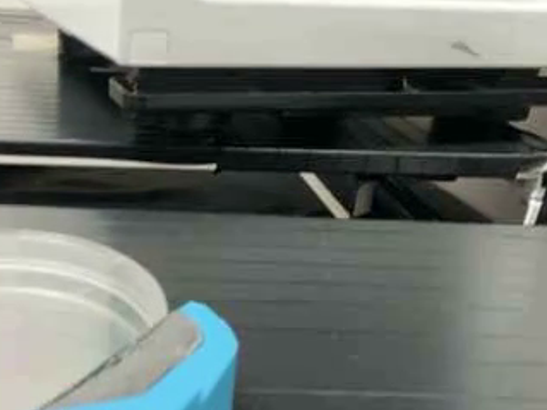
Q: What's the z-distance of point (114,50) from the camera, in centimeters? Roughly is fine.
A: 37 cm
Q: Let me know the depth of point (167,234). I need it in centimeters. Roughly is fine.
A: 27 cm
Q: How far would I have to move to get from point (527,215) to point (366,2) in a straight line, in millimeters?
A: 146 mm
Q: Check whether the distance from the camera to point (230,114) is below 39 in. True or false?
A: True
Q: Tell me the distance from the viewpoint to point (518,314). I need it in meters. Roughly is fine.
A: 0.24 m
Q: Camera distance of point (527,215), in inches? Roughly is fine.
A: 18 in
